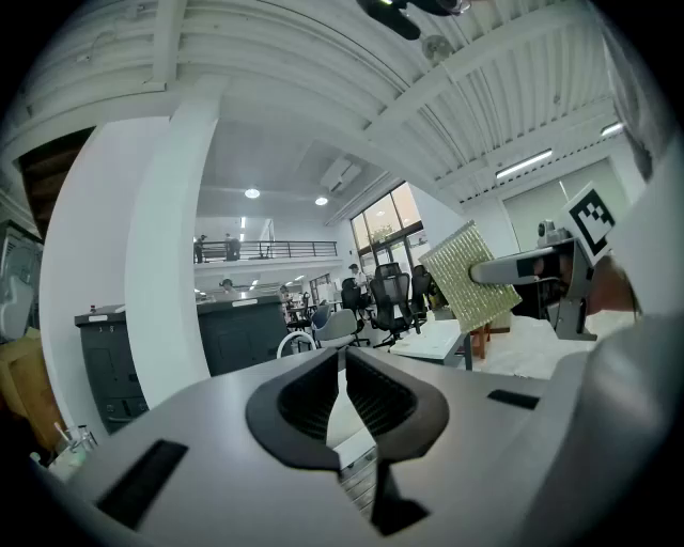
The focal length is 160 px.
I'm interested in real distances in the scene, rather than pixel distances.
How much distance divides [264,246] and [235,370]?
602.0 cm

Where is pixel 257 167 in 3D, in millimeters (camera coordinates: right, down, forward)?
(-2380, -2972, 3844)

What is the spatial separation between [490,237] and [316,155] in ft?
17.252

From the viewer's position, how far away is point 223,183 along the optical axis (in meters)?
3.912

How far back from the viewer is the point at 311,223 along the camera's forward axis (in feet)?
23.459

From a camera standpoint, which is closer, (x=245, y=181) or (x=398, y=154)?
(x=398, y=154)

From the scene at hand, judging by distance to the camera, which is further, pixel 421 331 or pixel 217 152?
pixel 217 152

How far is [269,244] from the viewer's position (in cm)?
607.1

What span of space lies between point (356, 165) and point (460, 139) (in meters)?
3.707

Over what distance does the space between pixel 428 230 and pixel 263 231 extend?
594.3cm

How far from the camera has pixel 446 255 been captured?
0.196 m

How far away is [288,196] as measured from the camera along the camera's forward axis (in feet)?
18.160

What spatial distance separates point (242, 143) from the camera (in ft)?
9.691

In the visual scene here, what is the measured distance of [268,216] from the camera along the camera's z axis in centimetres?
580.0

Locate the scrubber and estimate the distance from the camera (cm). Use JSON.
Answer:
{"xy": [462, 293], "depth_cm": 18.1}

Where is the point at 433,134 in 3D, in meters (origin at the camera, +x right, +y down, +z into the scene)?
(1.182, -1.751, 1.518)

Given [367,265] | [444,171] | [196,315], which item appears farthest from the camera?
[367,265]

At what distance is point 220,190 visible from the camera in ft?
13.717
